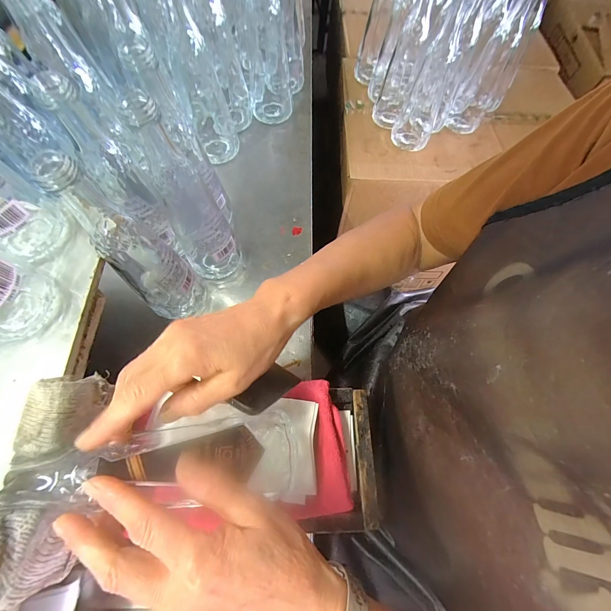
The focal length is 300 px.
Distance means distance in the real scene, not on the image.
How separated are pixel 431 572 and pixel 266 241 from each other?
0.386 metres

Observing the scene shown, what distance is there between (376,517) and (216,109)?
0.549m

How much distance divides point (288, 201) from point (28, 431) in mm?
380

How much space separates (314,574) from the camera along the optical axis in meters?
0.177

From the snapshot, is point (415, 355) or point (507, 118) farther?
point (507, 118)

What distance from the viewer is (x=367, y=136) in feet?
1.943

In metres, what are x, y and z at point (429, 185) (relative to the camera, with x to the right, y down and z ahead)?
(0.237, -0.229, 0.573)

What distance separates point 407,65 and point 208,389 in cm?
70.4

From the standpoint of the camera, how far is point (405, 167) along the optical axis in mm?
564

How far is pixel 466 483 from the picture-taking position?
0.207 m

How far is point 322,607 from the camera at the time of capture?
0.172 meters

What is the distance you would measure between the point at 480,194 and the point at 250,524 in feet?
0.961

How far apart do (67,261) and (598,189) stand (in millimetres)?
396

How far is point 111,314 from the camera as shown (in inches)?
20.62

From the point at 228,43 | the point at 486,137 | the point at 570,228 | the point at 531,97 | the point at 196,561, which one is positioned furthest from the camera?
the point at 531,97

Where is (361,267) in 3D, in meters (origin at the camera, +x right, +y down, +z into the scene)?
(0.052, -0.035, 0.279)

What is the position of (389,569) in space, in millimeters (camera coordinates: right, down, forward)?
(102, 320, 365)

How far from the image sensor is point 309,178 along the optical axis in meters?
0.457

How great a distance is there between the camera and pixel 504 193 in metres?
0.231

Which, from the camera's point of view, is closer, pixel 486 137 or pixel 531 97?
pixel 486 137

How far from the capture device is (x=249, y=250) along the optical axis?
0.415 metres

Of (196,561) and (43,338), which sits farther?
(43,338)

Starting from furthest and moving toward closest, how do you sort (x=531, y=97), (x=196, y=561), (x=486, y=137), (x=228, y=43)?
(x=531, y=97)
(x=486, y=137)
(x=228, y=43)
(x=196, y=561)
